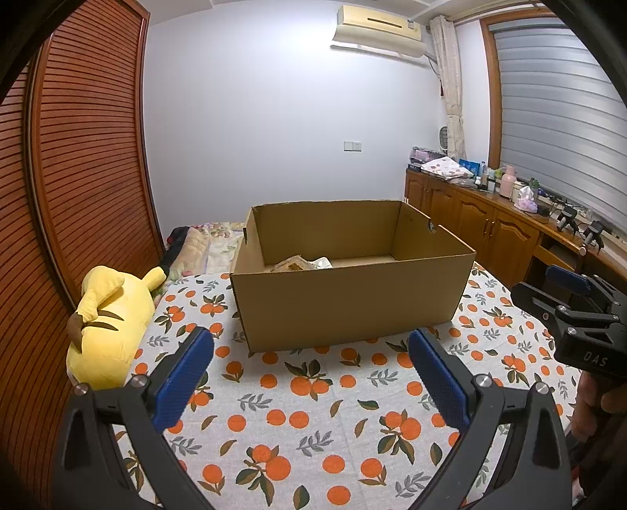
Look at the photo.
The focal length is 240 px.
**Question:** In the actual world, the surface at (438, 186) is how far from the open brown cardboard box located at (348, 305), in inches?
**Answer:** around 73 inches

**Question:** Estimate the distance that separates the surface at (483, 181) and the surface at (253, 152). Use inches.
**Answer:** around 74 inches

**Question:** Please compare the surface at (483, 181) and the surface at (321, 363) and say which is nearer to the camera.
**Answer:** the surface at (321, 363)

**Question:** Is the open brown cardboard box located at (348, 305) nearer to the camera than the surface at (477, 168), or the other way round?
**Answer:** the open brown cardboard box located at (348, 305)

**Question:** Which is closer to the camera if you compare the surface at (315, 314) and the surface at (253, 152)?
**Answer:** the surface at (315, 314)

